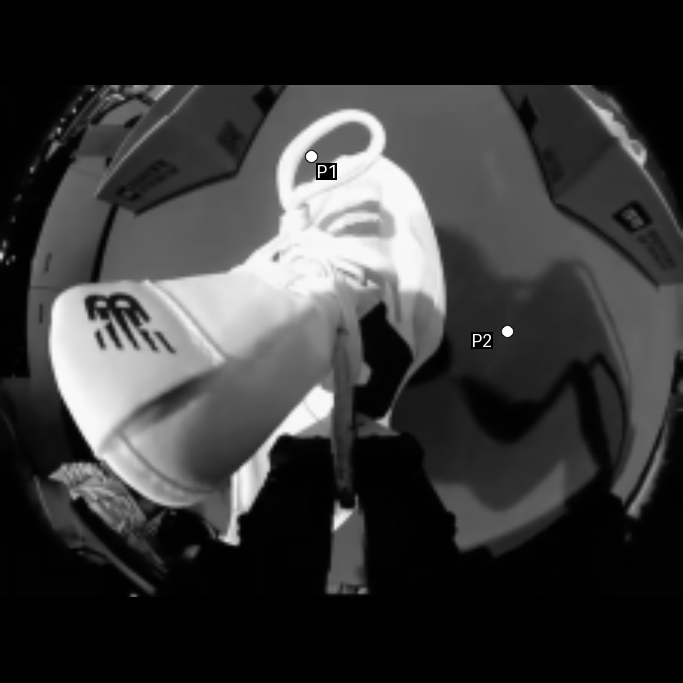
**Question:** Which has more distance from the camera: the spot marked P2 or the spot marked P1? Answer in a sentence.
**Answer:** The spot marked P1 is deeper.

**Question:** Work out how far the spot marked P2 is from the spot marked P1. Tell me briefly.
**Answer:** 0.274 m or so.

